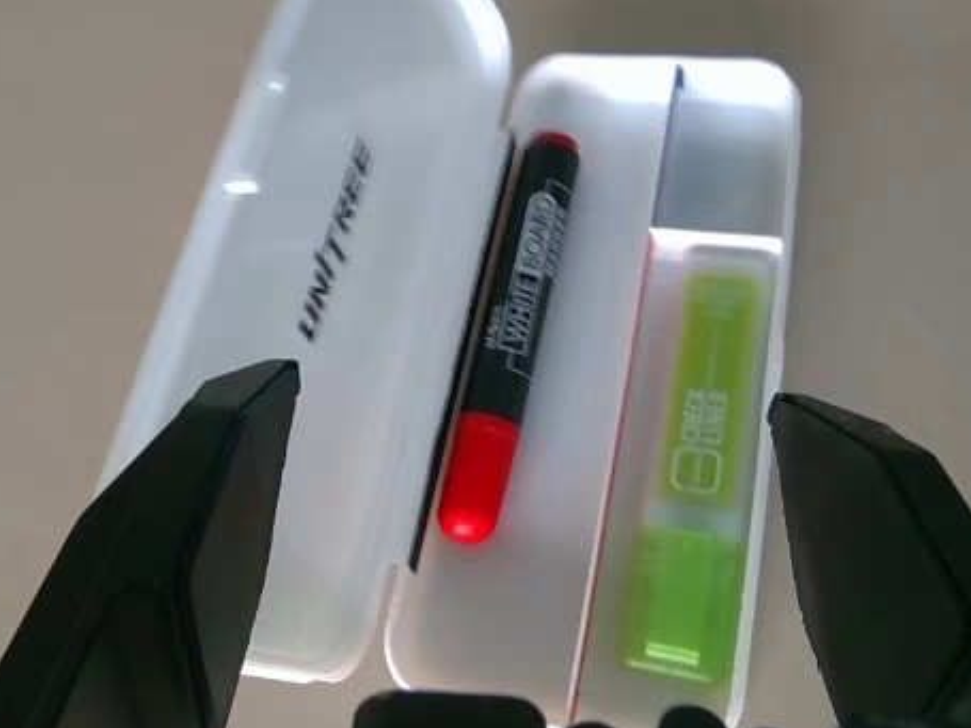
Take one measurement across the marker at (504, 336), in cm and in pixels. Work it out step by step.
True span: about 1.5 cm
Endpoints: (485, 332), (537, 344)
Span in pixels = sqrt((537 - 485)^2 + (344 - 332)^2) = 53 px
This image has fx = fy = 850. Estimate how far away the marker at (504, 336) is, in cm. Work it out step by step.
Depth = focal length * true span / span in pixels = 850 * 1.5 / 53 = 24.1 cm
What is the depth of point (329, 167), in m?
0.203
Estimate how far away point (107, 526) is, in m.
0.082
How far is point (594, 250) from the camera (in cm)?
25.2
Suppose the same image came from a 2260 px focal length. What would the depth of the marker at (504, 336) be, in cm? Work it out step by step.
Depth = focal length * true span / span in pixels = 2260 * 1.5 / 53 = 64.0 cm
